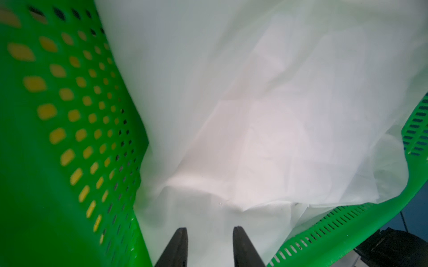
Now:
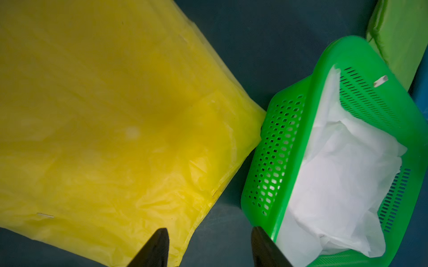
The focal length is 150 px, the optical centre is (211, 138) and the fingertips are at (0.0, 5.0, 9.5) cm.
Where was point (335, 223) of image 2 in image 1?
[317, 190]
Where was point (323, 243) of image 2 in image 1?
[297, 216]
